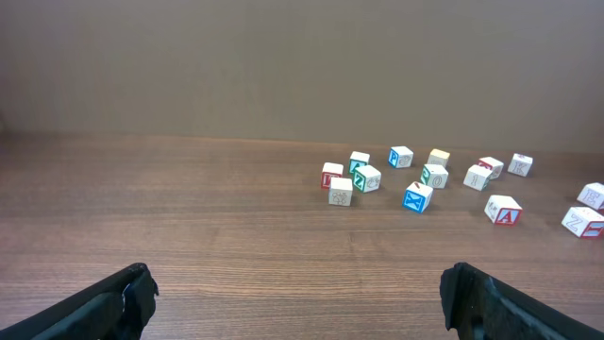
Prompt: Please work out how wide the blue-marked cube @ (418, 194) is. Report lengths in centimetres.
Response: 3.5 cm

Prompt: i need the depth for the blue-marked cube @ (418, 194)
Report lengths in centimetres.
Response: 42.8 cm

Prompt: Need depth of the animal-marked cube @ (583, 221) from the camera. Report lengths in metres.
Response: 0.403 m

